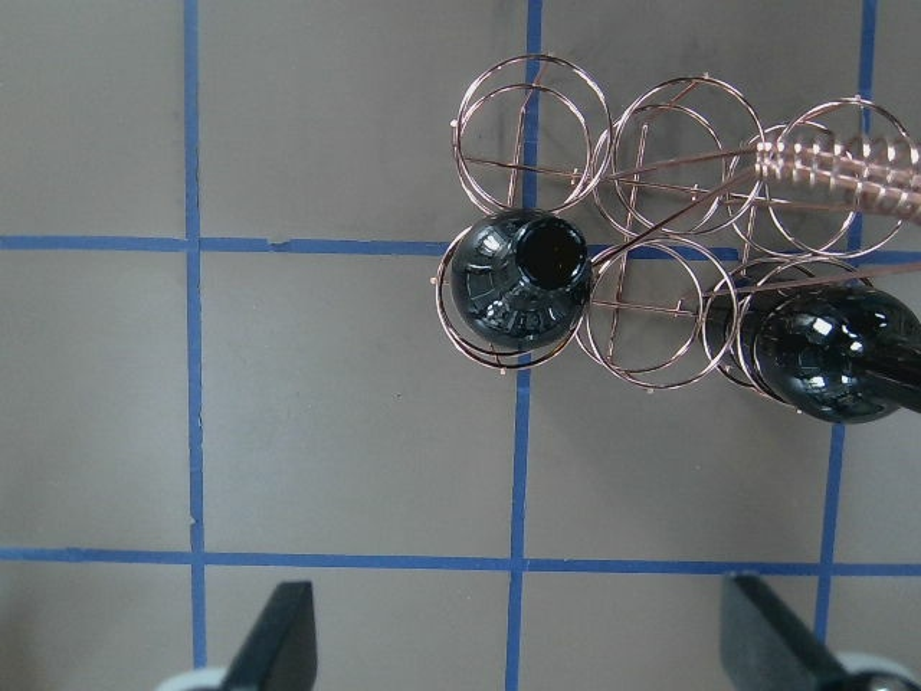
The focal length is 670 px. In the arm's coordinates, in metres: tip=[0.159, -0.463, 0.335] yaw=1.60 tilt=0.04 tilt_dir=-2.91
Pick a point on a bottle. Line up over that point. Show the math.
Bottle: at (520, 265)
Where the gripper would land: (485, 399)
Gap right in the image ~ 0.008 m
Gap up in the image ~ 0.083 m
Image right, in the arm's axes = (cos(yaw), sin(yaw)) = (cos(1.60), sin(1.60)) = (-0.029, 1.000)
Image up, in the arm's axes = (-sin(yaw), cos(yaw)) = (-1.000, -0.029)
Move = gap right * image right + gap up * image up = 0.008 * (-0.029, 1.000) + 0.083 * (-1.000, -0.029) = (-0.083, 0.006) m
Target = tip + move = (0.159, -0.463) + (-0.083, 0.006) = (0.076, -0.457) m
Distance to move = sqrt((-0.083)**2 + 0.006**2) = 0.083 m
Lined up to begin with (within 0.02 m)? 0.083 >= 0.02, so no
